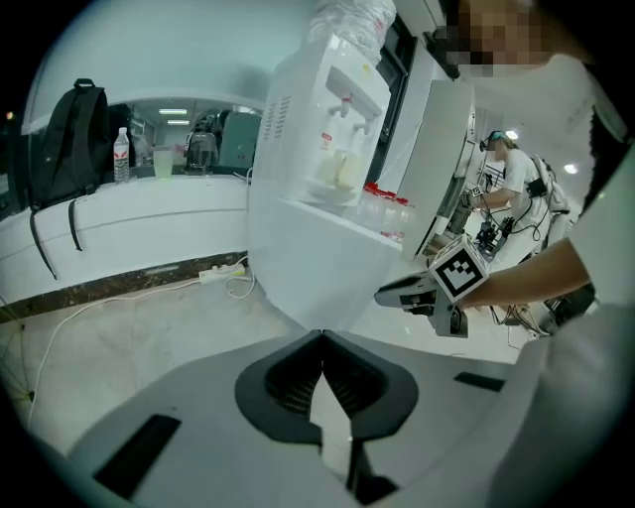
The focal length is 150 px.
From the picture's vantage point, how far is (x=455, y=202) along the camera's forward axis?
1212 mm

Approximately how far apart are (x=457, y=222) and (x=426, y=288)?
10.119 feet

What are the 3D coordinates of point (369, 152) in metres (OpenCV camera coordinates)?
(0.166, -0.339, 0.431)

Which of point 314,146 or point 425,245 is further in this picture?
point 425,245

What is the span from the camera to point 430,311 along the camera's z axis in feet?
0.752

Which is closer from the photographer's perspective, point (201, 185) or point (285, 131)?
point (285, 131)

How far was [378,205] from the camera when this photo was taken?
0.745 metres

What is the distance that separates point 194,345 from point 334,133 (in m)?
0.722

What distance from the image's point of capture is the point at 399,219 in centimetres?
105.2

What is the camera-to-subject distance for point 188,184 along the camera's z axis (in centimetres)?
37.2

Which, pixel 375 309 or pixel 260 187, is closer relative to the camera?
pixel 260 187

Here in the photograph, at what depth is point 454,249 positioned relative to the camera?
0.166m

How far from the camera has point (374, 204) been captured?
73.8 centimetres

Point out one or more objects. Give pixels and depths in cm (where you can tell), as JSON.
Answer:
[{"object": "dispenser", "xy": [318, 169], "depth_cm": 37.2}, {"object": "curved white counter", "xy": [119, 213]}]

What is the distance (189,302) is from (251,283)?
0.253 m

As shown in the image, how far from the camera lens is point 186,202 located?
0.390 meters

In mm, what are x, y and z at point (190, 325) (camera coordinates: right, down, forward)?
(-411, 231, 364)

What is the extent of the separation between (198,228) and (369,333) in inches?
30.17
